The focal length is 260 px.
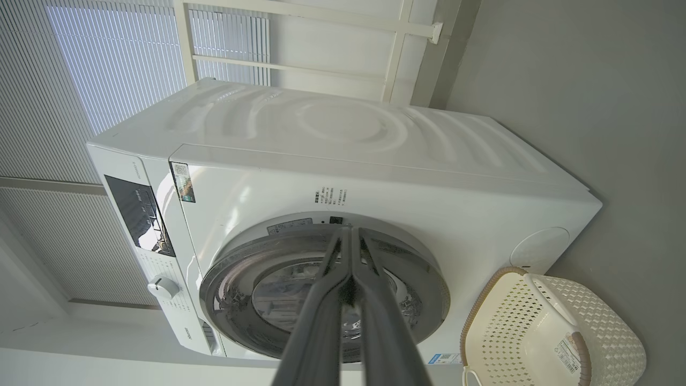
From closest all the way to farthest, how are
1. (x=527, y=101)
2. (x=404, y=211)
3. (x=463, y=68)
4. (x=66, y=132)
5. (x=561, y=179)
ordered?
(x=404, y=211), (x=561, y=179), (x=527, y=101), (x=463, y=68), (x=66, y=132)

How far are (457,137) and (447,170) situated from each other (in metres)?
0.189

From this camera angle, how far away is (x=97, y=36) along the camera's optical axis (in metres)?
1.024

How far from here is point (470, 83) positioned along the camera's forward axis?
89.1 cm

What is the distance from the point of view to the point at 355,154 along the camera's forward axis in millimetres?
440

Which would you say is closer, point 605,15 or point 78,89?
point 605,15

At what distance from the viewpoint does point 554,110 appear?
0.550 metres

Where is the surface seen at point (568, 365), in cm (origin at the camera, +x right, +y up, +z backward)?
(42.4, -28.2, -47.1)

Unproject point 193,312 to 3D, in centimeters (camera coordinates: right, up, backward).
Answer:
(-33.0, -21.6, -57.9)

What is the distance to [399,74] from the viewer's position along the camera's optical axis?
1194mm

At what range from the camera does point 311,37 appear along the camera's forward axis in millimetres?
1077

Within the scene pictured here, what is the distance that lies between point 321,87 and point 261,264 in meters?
1.009

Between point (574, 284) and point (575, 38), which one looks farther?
point (575, 38)

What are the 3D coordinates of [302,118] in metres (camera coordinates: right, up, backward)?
(-0.083, 0.201, -0.544)

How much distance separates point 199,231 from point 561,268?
26.60 inches

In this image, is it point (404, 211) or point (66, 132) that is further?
point (66, 132)

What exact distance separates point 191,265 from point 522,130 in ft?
2.635

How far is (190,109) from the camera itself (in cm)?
49.8

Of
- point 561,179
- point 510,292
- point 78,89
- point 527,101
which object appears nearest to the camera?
point 561,179

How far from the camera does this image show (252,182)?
0.377 metres

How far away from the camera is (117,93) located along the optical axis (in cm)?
116.8

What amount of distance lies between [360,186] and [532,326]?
1.659 feet

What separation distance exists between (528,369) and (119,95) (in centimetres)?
179.1
